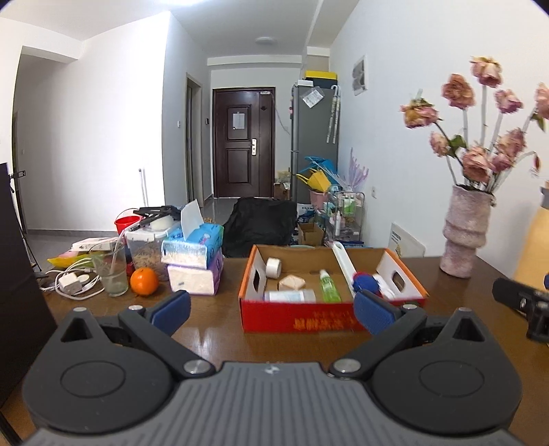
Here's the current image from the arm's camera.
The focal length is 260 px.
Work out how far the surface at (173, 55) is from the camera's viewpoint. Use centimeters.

238.3 centimeters

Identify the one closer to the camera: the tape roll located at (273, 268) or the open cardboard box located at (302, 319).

The open cardboard box

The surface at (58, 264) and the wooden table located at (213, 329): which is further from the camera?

The surface at (58, 264)

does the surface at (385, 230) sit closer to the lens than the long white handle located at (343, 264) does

No

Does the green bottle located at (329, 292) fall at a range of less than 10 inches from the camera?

No

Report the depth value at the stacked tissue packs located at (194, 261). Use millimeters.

495 millimeters

